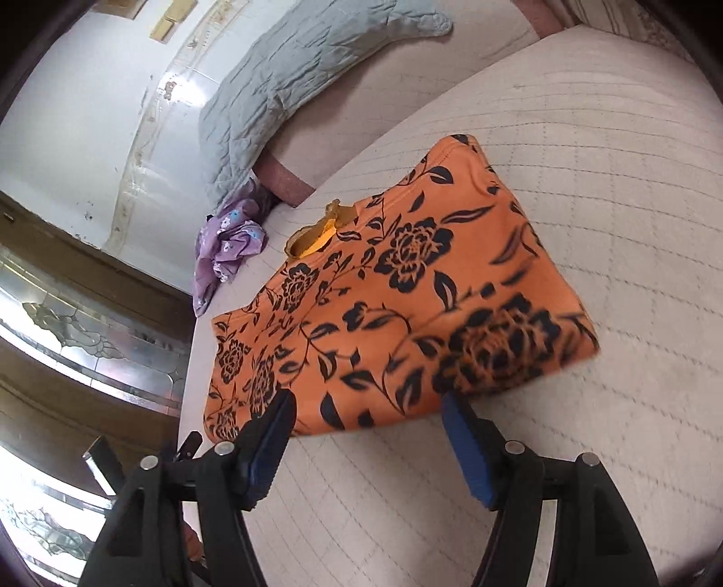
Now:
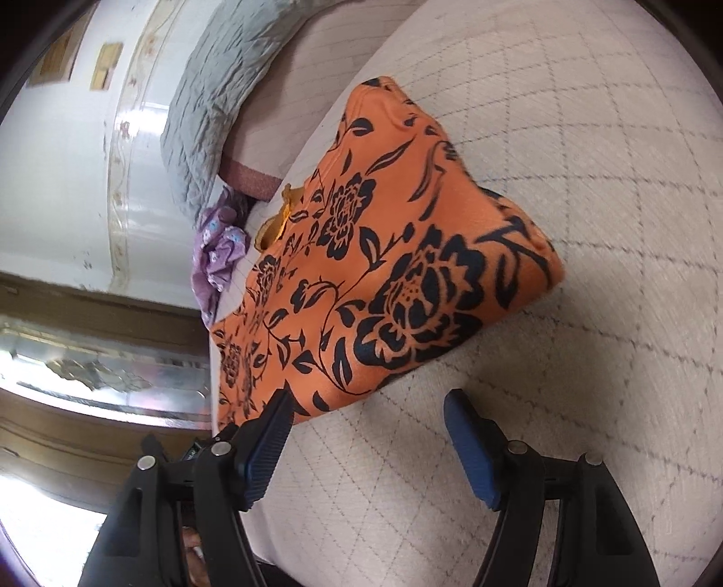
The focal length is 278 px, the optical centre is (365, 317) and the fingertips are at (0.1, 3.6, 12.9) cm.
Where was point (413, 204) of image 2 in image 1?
[494, 268]
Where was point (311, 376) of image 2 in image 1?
[366, 394]
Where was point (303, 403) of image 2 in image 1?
[343, 417]
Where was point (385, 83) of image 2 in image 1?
[472, 143]
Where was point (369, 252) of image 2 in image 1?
[445, 296]
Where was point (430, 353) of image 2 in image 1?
[497, 390]
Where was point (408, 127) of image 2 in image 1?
[490, 194]
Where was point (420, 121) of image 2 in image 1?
[503, 193]
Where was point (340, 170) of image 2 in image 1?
[409, 207]
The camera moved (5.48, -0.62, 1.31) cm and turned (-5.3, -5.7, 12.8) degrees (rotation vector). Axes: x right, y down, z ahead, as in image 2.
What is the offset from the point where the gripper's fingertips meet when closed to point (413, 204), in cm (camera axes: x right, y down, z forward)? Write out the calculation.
In image 1: (494, 268)
Lens distortion: too large to triangulate
Estimated depth ≈ 12.5 cm
Right of the camera ≈ 2.3 cm
Down from the camera ≈ -5.4 cm
From the fingertips = (right, down, depth) − fingertips = (2.3, -5.4, 12.5) − (0.1, 3.6, 12.9) = (2.2, -9.0, -0.4) cm
Would the fingertips close on that exact spot? no
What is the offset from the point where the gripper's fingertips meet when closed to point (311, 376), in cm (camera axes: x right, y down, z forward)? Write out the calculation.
In image 1: (366, 394)
Lens distortion: small
Without the rotation = (366, 394) rotated by (5.3, 5.7, -12.8) degrees = (407, 362)
Shift in x = 407 − 311 = 96 px
Pixels from centre = 407 − 365 = 42 px
Depth = (focal length × move right − pixels from centre × move ahead) / shift = (278 × 5.48 − 42 × 1.31) / 96 = (1523.44 − 55.02) / 96 = 1468.42 / 96 = 15.3 cm
Right of the camera = (x − centre x) × depth / focal length = (311 − 365) × 15.3 / 278 = -3.0 cm
Down from the camera = (y − centre y) × depth / focal length = (376 − 317) × 15.3 / 278 = 3.2 cm
From the fingertips = (right, down, depth) − fingertips = (-3.0, 3.2, 15.3) − (0.1, 3.6, 12.9) = (-3.1, -0.4, 2.4) cm
Would the fingertips close on that exact spot? no
